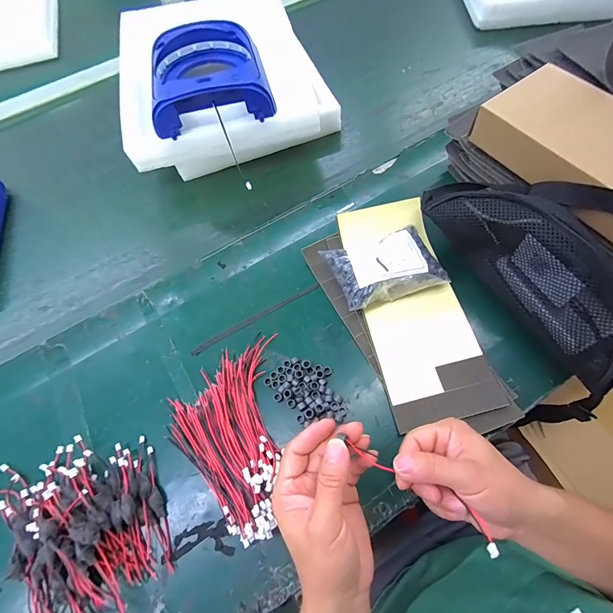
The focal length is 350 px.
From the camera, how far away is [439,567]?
0.384 m

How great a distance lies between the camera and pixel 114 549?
1.164 ft

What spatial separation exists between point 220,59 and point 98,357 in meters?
0.473

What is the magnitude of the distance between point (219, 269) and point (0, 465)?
32.6 centimetres

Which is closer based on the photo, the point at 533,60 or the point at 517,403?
the point at 517,403

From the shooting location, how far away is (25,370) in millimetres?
460

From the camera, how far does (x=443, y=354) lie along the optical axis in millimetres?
414

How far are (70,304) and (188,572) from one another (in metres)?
0.374

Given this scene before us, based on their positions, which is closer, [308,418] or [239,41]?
[308,418]

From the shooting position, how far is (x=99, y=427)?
42.5 centimetres

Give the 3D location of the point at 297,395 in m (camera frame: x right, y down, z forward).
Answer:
(-0.009, 0.102, 0.406)

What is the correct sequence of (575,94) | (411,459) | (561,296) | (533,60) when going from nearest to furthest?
(411,459), (561,296), (575,94), (533,60)

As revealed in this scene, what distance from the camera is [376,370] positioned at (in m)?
0.414

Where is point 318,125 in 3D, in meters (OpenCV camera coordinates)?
(0.019, -0.276, 0.527)

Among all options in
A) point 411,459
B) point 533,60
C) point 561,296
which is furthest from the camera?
point 533,60

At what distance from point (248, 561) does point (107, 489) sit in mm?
163

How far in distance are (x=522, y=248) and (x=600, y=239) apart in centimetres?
10.2

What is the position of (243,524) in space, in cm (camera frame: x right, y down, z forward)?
(-6.1, 21.7, 35.5)

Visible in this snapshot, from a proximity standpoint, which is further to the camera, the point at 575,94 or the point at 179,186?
the point at 179,186

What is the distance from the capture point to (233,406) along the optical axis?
0.410 meters

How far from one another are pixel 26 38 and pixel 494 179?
947 millimetres

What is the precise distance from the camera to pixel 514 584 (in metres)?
0.307

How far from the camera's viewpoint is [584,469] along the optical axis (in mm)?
495
